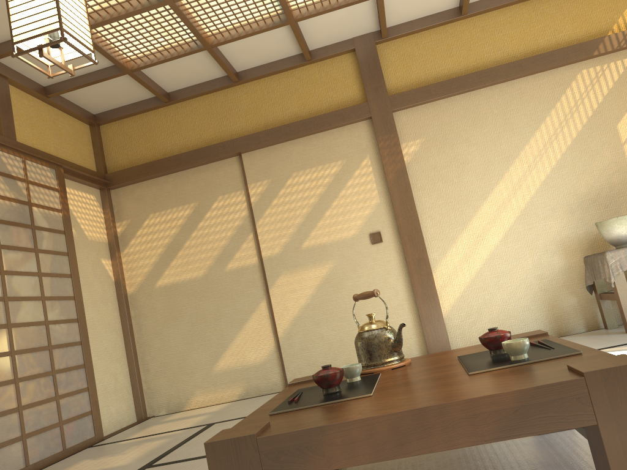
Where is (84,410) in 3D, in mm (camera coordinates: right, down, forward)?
(-1745, 1339, 4143)

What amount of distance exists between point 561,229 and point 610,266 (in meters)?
0.77

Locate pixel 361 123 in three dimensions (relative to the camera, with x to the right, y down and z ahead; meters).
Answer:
(0.44, -1.02, 4.98)

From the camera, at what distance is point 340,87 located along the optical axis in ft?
16.6

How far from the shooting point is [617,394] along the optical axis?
114 cm

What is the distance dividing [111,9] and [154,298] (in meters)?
2.59

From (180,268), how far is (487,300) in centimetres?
281

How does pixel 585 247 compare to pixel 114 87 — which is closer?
pixel 585 247

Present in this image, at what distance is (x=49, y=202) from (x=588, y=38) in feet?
15.5

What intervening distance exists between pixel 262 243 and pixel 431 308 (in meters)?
1.63

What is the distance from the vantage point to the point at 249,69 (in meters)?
5.16

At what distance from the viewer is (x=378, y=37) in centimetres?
496

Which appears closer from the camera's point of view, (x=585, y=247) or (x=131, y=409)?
(x=585, y=247)

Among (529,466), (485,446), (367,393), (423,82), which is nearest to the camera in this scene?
(367,393)

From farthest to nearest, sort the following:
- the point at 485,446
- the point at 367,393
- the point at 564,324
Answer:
the point at 564,324, the point at 485,446, the point at 367,393

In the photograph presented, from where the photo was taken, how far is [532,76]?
4741 millimetres

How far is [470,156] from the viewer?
477cm

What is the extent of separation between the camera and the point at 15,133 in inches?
165

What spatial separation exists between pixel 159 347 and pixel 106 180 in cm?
171

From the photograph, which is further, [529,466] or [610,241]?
[610,241]

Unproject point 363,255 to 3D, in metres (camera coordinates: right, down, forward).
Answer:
(0.45, 0.18, 4.85)

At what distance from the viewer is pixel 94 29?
13.0 ft

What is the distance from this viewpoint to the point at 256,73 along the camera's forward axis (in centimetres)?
514
